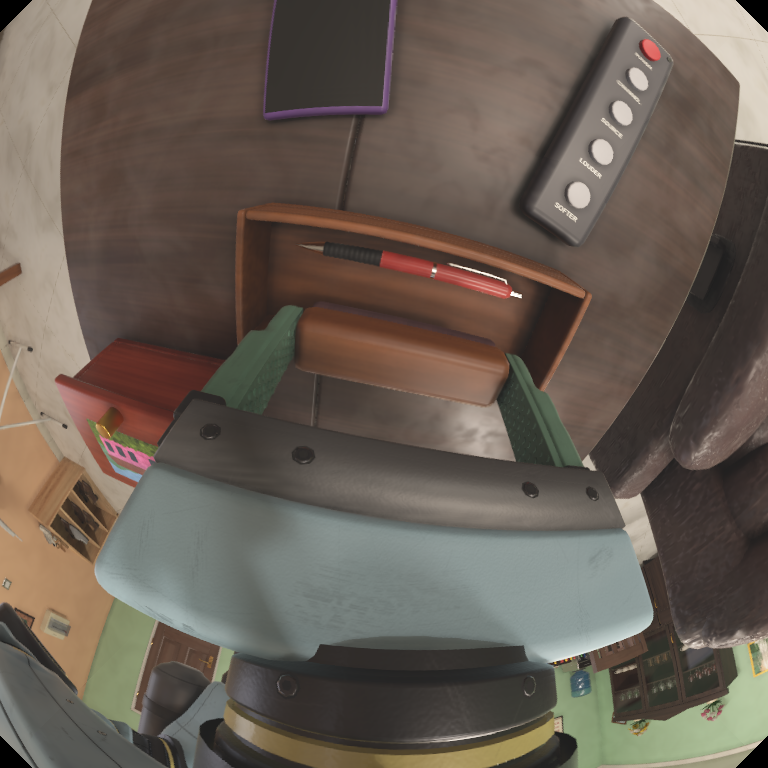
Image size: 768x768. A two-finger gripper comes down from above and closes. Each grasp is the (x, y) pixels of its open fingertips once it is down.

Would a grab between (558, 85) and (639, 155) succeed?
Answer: Yes

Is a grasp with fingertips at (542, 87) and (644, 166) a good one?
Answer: Yes

